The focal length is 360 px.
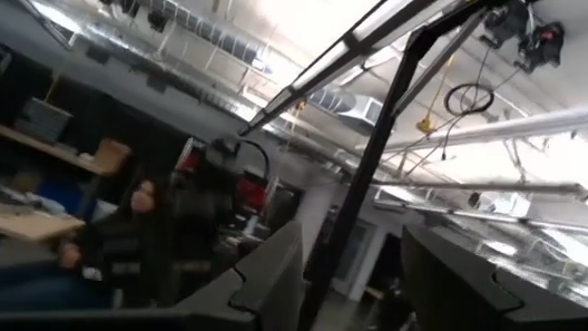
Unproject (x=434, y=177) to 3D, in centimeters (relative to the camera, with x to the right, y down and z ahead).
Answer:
(181.0, 15.8, 450.7)

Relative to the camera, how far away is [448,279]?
7.3cm

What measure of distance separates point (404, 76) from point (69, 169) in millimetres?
4026

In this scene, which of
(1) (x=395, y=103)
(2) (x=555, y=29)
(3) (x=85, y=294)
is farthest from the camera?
(2) (x=555, y=29)

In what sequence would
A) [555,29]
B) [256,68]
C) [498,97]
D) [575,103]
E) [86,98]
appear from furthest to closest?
[86,98], [256,68], [498,97], [575,103], [555,29]

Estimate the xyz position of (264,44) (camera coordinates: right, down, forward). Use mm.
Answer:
(-286, -1202, 3665)

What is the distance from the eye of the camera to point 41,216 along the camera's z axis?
2.07 metres

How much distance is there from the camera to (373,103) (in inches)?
151.09

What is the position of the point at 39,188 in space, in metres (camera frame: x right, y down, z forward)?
(-2.544, 0.240, 3.768)

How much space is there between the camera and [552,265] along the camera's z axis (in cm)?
422.4

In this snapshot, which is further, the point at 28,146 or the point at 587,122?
the point at 28,146

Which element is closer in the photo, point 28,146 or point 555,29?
point 555,29

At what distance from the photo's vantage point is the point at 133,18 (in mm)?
4020

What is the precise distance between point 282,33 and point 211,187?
3.16m

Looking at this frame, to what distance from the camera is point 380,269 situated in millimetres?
4867

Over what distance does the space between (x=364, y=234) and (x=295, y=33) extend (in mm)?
2924

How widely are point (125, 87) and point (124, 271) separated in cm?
458.2

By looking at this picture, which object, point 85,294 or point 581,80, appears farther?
point 581,80

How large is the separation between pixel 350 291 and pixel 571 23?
12.785ft

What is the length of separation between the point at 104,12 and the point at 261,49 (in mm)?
1781

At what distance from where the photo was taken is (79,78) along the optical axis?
430.6 centimetres

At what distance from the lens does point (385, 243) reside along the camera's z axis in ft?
16.13

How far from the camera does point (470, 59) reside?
2.54 meters
